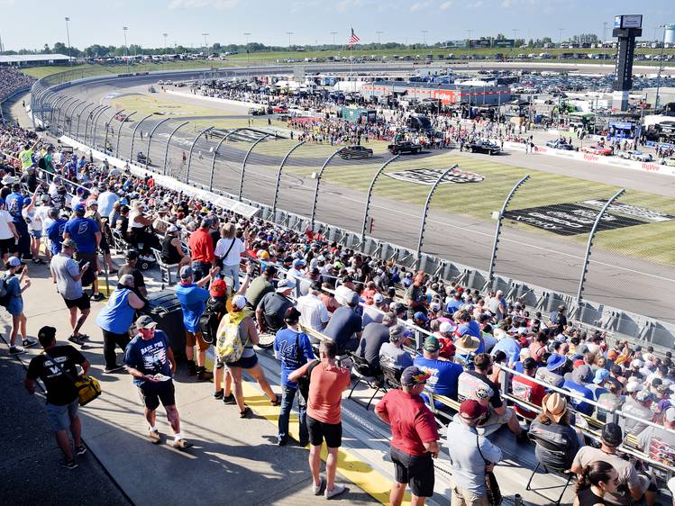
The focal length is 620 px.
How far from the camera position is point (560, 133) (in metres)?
62.8

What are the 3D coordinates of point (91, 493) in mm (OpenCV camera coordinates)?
(-2480, 2431, 6320)

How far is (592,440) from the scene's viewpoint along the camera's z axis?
6674 mm

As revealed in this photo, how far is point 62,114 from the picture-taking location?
60779 mm

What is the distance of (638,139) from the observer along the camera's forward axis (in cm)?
5613

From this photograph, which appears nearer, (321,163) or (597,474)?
(597,474)

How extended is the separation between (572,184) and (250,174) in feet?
67.6

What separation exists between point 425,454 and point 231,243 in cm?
614

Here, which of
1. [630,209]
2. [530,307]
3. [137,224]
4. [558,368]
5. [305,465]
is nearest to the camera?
[305,465]

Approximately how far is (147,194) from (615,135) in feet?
168

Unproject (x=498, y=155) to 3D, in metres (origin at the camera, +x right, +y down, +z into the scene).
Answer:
(13.09, -7.94, 50.42)

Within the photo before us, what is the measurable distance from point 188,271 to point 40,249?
800 centimetres

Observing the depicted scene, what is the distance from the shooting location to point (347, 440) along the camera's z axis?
7.27 meters

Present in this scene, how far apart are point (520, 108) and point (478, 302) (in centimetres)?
6762

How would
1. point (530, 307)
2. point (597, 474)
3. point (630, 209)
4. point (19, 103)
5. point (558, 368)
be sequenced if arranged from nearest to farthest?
point (597, 474) → point (558, 368) → point (530, 307) → point (630, 209) → point (19, 103)

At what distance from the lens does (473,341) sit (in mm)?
8164

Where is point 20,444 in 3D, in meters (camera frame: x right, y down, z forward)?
(-3.61, 2.18, 7.14)

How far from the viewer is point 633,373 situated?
10.3 m

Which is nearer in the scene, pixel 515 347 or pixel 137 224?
pixel 515 347

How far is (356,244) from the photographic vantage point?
22.1 meters

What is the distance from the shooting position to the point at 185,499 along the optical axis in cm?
621

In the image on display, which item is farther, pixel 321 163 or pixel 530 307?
pixel 321 163

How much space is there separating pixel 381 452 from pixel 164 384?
254 centimetres
